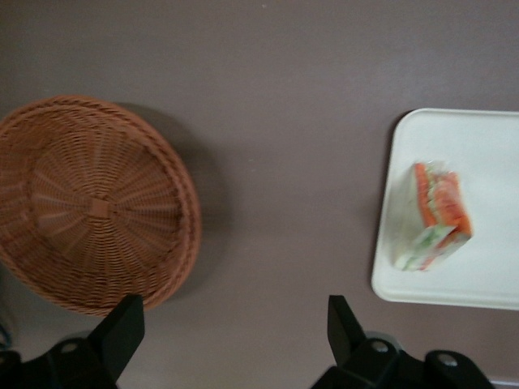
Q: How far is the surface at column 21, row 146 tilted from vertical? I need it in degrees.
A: 30
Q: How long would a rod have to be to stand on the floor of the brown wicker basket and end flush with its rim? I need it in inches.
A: 1.8
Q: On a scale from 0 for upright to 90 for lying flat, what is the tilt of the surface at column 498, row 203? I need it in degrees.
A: 90
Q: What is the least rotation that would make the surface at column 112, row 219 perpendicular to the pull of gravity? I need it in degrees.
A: 1
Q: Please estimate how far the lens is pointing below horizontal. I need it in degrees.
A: 75
